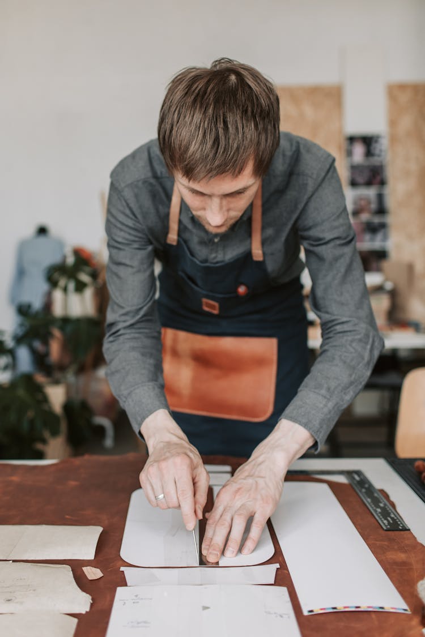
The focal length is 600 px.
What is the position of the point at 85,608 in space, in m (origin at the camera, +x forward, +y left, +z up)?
(0.78, 0.16, -0.38)

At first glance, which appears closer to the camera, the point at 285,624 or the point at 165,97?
the point at 285,624

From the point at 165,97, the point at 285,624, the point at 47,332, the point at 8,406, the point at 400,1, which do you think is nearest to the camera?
the point at 285,624

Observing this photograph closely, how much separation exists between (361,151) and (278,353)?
4.04 meters

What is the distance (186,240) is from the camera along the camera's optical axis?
51.0 inches

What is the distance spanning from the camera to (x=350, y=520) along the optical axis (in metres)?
1.03

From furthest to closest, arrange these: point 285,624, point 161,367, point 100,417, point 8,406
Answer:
point 100,417 > point 8,406 > point 161,367 > point 285,624

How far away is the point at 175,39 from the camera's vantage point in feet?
16.5

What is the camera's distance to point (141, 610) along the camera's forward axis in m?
0.77

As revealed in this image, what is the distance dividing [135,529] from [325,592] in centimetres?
34

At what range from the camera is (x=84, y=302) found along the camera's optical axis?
396cm

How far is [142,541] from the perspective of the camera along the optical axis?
954 millimetres

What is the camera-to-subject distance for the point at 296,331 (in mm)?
1504

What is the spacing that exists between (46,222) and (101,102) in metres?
1.13

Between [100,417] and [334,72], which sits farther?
[334,72]

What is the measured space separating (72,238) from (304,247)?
4.24 m

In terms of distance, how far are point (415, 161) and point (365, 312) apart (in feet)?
14.3

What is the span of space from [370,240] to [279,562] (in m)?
4.56

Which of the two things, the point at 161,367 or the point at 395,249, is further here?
the point at 395,249

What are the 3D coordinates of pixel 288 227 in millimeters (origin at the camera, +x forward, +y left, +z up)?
(1248, -158, 190)

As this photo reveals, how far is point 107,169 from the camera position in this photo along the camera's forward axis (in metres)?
5.25

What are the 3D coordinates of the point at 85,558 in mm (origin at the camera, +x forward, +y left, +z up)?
(901, 192, -363)

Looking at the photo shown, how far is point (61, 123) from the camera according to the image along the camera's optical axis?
5.14 metres
